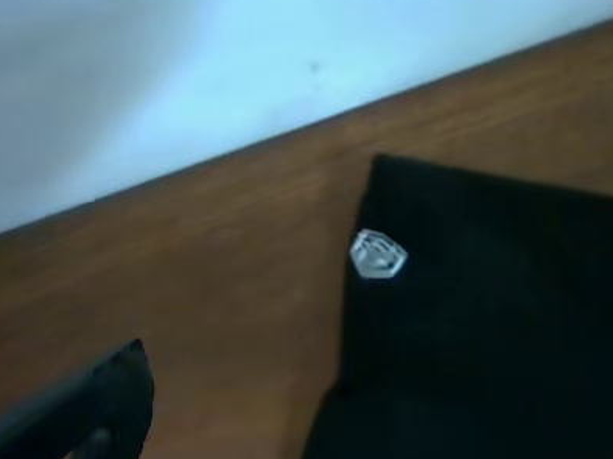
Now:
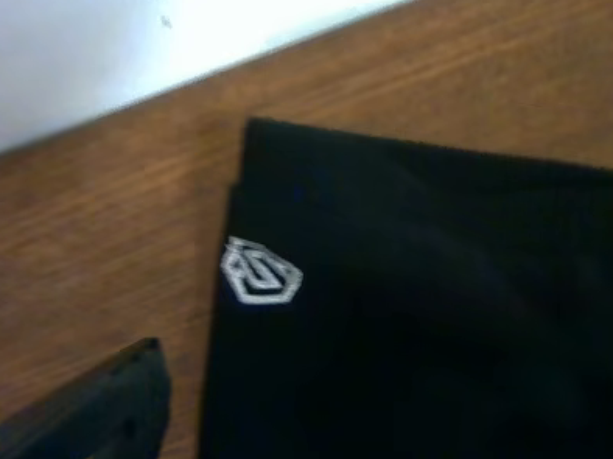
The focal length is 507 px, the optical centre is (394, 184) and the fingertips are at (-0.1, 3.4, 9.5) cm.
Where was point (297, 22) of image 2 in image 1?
[399, 83]
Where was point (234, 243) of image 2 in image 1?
[362, 232]
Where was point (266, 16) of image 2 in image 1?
[379, 80]
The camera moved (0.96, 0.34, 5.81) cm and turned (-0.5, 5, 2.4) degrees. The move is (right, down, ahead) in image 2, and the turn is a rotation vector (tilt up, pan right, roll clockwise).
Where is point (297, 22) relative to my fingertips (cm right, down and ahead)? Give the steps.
Same point in image 1: (399, 83)
Lens distortion: small
Corrected for the turn = (399, 83) rotated by (0.5, -5, -2.4) degrees = (350, 79)
Shift in y = 79 - 22 = 57 px
Pixels from centre = 79 - 184 = -105 px
Depth = (focal length · move down - pixels from centre · move ahead) / shift = (507 · 0.34 - (-105) · 5.81) / 57 = (172.38 - (-610.05)) / 57 = 782.43 / 57 = 13.7 cm
Right of the camera = (x - centre x) · depth / focal length = (297 - 394) · 13.7 / 507 = -2.6 cm
Down from the camera = (y - centre y) · depth / focal length = (22 - 184) · 13.7 / 507 = -4.4 cm
From the fingertips = (right, down, depth) - fingertips = (-2.6, -4.4, 13.7) - (-0.1, 3.4, 9.5) = (-2.5, -7.8, 4.2) cm
Between the fingers? no
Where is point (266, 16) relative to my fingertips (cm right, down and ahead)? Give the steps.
Same point in image 1: (379, 80)
Lens distortion: small
Corrected for the turn = (379, 80) rotated by (0.5, -5, -2.4) degrees = (330, 76)
Shift in x = 330 - 266 = 64 px
Pixels from centre = 330 - 394 = -64 px
Depth = (focal length · move right - pixels from centre · move ahead) / shift = (507 · 0.96 - (-64) · 5.81) / 64 = (486.72 - (-371.84)) / 64 = 858.56 / 64 = 13.4 cm
Right of the camera = (x - centre x) · depth / focal length = (266 - 394) · 13.4 / 507 = -3.4 cm
Down from the camera = (y - centre y) · depth / focal length = (16 - 184) · 13.4 / 507 = -4.4 cm
From the fingertips = (right, down, depth) - fingertips = (-3.4, -4.4, 13.4) - (-0.1, 3.4, 9.5) = (-3.3, -7.8, 3.9) cm
Between the fingers? no
